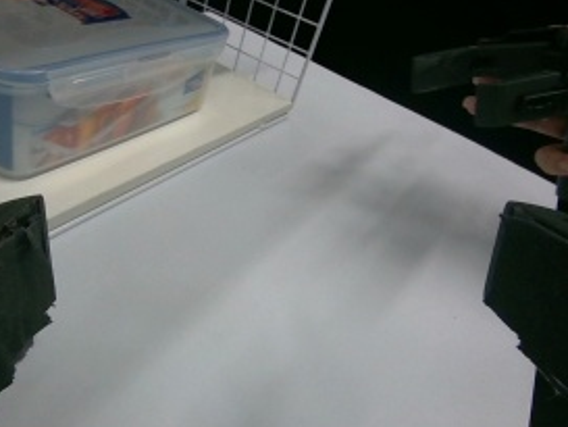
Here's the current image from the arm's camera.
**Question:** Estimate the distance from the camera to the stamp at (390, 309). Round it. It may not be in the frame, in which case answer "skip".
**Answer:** skip

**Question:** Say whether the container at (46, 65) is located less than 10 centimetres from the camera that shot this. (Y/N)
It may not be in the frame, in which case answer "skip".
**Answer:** N.

